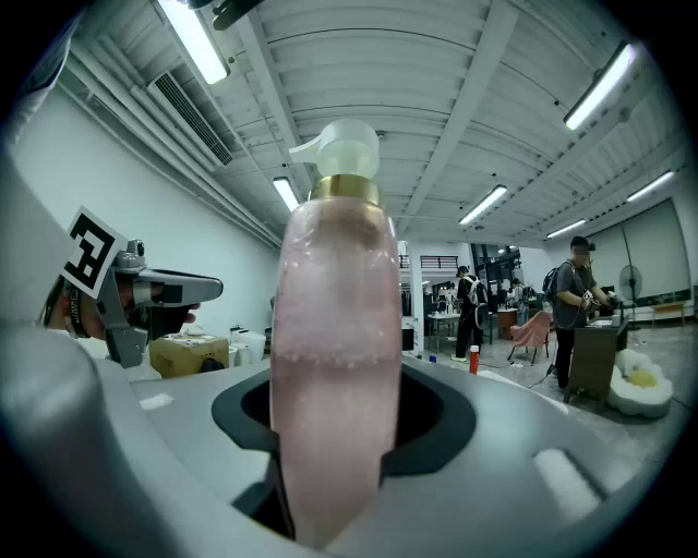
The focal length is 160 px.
**is the spot at 220,228 more distant from the lens than the spot at 476,235
Yes or no?**
No.

**Tell me the distance from the viewpoint to the spot at 409,249. Report lengths in m.**
3.57 m.

**depth of the spot at 213,269
Report lengths in m.**
2.13 m.

**How far away does the spot at 414,155 sit from the point where this was shot, in m?**
1.65 m.

**Could you estimate how far the spot at 271,275 is from the camera, in m?**
3.95 m.

**Camera distance of the spot at 444,307, in m?**
3.58 m.

**The spot at 476,235 and the spot at 414,155: distance, in m?**
3.12 m.

